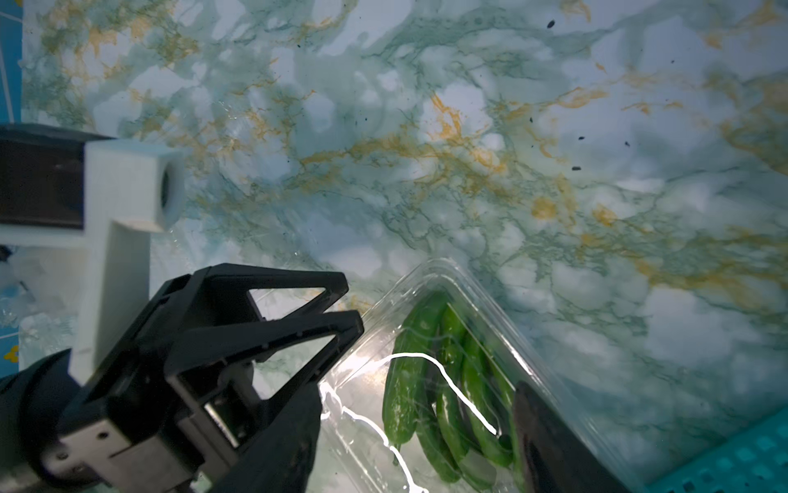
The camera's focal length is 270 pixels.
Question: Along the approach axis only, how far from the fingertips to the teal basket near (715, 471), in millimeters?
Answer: 15 millimeters

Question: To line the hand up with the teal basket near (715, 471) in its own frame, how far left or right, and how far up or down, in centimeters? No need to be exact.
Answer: Right 16 centimeters, down 7 centimeters

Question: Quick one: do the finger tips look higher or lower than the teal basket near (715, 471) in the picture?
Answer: Higher

